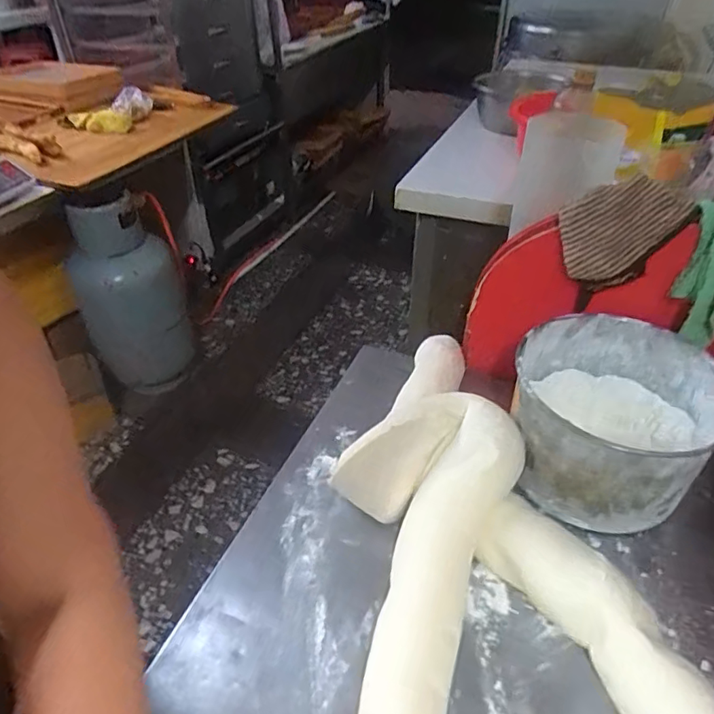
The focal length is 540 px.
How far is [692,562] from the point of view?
0.55 m

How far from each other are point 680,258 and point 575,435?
9.29 inches

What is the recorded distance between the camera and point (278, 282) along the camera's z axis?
2.57m

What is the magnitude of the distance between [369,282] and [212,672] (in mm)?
2144

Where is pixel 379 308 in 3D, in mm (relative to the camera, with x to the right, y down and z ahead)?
(97, -212, 2356)

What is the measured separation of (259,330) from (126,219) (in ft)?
2.87

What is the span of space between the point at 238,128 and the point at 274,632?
2393 millimetres

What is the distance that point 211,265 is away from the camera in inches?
97.02

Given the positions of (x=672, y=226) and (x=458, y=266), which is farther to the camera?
(x=458, y=266)

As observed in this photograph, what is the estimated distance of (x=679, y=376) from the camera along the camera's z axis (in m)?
0.61

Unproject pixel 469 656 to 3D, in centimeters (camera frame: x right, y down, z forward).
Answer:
(10.2, 27.1, 48.8)

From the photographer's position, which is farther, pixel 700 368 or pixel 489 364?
pixel 489 364

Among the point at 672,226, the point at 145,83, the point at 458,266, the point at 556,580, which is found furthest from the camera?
the point at 145,83

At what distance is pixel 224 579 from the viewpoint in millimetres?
546

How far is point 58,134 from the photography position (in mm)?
1816

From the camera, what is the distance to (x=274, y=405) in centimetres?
190.9

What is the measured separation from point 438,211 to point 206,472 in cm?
102.7

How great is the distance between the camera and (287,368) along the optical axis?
201.5 centimetres

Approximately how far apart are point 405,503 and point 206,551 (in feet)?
3.53

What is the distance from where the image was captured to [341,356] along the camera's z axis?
2127mm

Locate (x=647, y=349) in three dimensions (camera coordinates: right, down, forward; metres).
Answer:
(0.348, -0.009, 0.647)

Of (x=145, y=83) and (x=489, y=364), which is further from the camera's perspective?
(x=145, y=83)

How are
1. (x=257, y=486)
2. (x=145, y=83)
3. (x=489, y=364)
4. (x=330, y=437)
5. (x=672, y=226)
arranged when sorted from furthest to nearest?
(x=145, y=83) → (x=257, y=486) → (x=489, y=364) → (x=330, y=437) → (x=672, y=226)
